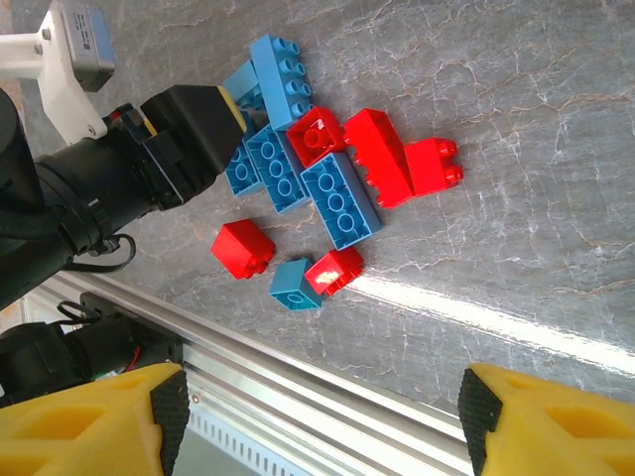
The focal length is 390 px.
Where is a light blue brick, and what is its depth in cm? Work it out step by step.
Location: (281, 73)
Edge pixels: (270, 36), (295, 122)
Apparent size = √((295 − 270)² + (122 − 36)²) = 90 px
True size ≈ 6.4 cm
Depth = focal length × true size / apparent size = 390 × 6.4 / 90 = 27.7 cm
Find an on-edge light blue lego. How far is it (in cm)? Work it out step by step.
Location: (342, 203)
Edge pixels: (320, 159), (360, 239)
Apparent size = √((360 − 320)² + (239 − 159)²) = 89 px
True size ≈ 6.3 cm
Depth = focal length × true size / apparent size = 390 × 6.3 / 89 = 27.6 cm
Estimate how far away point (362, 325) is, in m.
0.309
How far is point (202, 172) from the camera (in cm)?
24.9
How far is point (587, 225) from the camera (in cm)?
21.8
